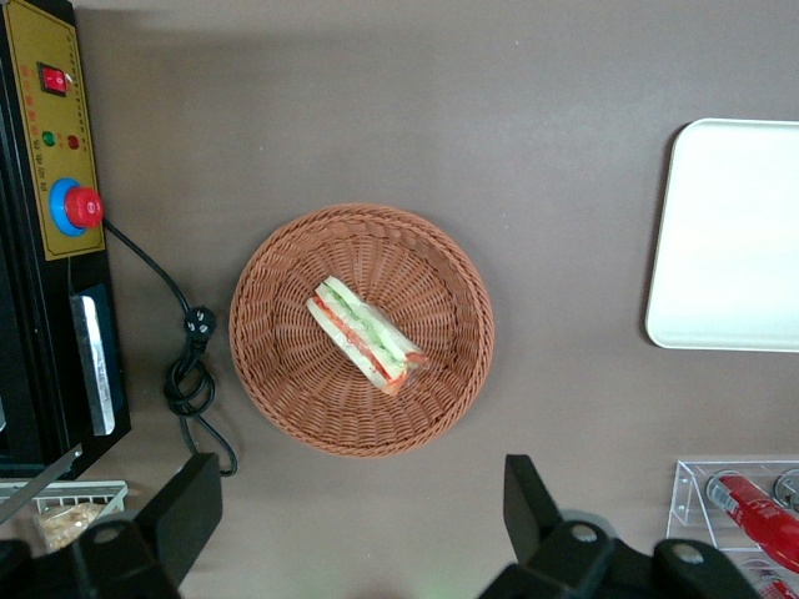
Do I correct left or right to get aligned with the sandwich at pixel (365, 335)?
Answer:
left
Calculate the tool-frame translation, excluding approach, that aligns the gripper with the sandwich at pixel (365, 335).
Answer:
left by 2 cm / down by 3 cm
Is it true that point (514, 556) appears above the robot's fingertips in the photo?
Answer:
no
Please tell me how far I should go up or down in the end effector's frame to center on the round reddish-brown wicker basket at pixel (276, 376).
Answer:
down by 10 cm
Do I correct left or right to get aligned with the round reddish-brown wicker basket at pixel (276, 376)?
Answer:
left
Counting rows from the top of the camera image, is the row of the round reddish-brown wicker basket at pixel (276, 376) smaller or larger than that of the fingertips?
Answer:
smaller
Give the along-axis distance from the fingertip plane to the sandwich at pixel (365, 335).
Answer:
33 cm
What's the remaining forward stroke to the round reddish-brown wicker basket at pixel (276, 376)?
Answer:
40 cm
